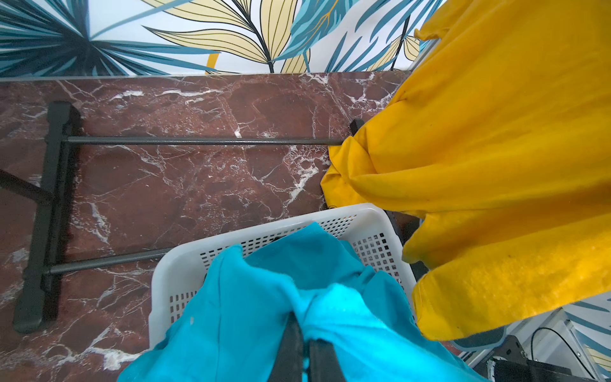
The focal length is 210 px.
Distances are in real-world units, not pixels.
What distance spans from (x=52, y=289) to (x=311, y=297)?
1.284 feet

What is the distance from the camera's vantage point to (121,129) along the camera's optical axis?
1.279ft

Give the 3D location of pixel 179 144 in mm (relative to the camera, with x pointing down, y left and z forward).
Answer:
(-82, 238, 405)

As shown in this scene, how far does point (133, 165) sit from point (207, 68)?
26.7 centimetres

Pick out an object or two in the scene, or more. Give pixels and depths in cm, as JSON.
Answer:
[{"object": "white basket", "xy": [185, 264], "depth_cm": 27.2}]

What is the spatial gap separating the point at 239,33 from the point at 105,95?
11.19 inches

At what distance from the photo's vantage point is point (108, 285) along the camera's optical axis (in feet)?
1.009

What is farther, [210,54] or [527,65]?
[210,54]

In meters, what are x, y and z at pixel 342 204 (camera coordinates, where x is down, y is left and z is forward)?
(0.027, -0.079, 0.445)

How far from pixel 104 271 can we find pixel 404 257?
0.432 metres

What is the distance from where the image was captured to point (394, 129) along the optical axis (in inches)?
15.24

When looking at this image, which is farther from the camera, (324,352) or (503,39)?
(503,39)

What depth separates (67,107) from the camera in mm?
343

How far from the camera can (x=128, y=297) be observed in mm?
310

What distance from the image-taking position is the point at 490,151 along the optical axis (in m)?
0.206

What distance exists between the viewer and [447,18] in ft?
1.228

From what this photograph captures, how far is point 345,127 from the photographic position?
0.562 meters

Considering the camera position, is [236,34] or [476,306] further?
[236,34]
